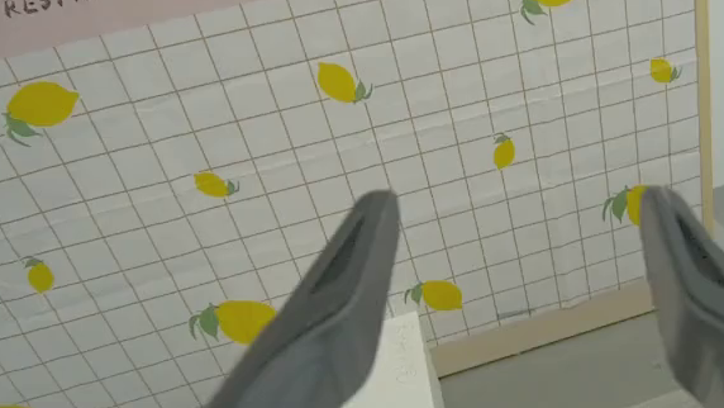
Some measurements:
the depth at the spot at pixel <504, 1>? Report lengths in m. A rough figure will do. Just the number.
0.73
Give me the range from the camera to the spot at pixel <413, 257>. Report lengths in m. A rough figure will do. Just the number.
0.90
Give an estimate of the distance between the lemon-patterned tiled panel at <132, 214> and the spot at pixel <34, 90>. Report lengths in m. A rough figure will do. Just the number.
0.18
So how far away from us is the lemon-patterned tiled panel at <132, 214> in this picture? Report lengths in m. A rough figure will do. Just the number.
0.84
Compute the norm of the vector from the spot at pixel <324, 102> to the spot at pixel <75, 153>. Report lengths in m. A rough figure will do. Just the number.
0.29
